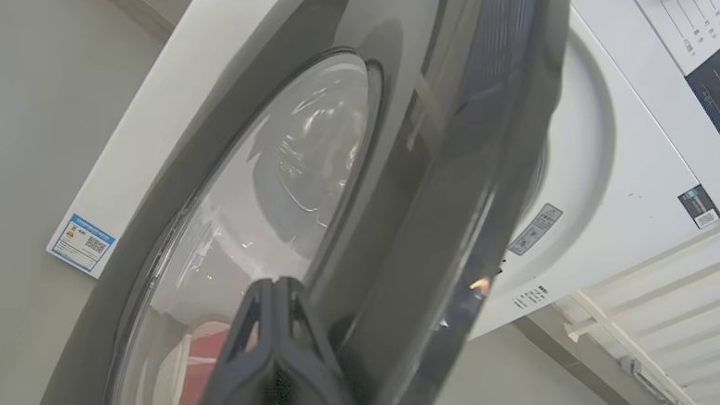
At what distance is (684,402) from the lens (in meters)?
2.121

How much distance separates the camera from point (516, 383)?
167.5 cm

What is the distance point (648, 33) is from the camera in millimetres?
467

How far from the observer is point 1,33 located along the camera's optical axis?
74.4 cm

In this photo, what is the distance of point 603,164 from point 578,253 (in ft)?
0.428

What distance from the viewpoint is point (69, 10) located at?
35.94 inches

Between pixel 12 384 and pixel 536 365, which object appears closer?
pixel 12 384

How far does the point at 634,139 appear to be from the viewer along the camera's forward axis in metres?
0.530

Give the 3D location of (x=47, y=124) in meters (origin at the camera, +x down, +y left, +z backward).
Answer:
(-0.146, 0.554, -0.725)

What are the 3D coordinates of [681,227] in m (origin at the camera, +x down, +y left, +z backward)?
(0.033, -0.385, -0.601)

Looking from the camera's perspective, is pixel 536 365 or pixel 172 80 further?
pixel 536 365

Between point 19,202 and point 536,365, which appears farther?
point 536,365

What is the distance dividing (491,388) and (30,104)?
1.510 meters

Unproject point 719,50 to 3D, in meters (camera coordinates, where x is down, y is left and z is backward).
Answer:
(-0.140, -0.332, -0.479)

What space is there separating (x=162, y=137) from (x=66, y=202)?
1.065 ft

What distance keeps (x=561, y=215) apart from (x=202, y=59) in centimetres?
45.7

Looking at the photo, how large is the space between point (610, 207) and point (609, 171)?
0.182 feet

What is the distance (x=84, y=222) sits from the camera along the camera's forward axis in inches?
23.25

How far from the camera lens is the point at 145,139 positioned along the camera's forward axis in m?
0.507

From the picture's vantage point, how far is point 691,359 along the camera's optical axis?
203.2 centimetres

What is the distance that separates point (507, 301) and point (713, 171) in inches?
10.66
